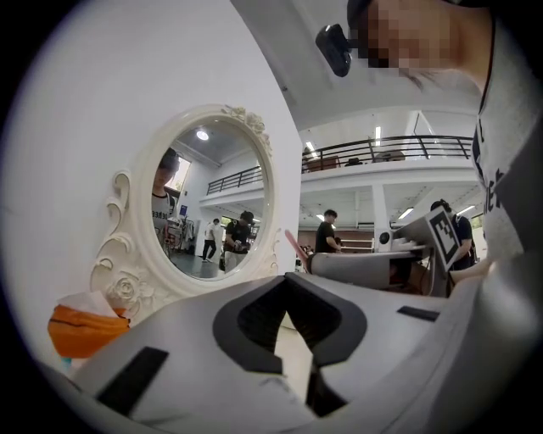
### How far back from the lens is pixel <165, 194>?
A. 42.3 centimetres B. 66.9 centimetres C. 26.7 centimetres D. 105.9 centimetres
C.

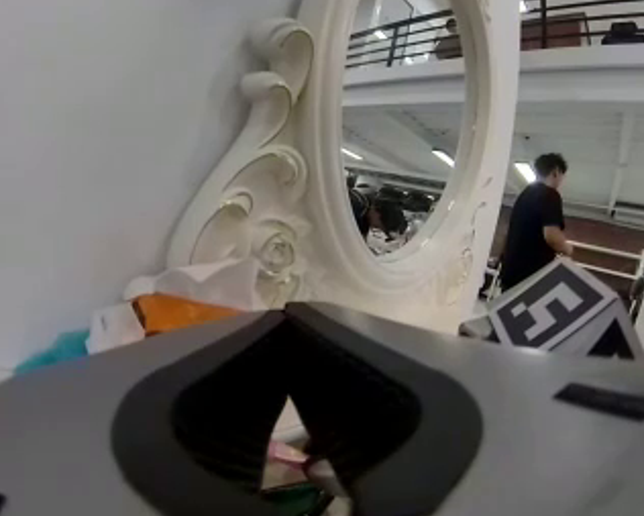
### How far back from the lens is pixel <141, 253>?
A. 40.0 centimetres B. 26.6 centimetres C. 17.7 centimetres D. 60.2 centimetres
B.

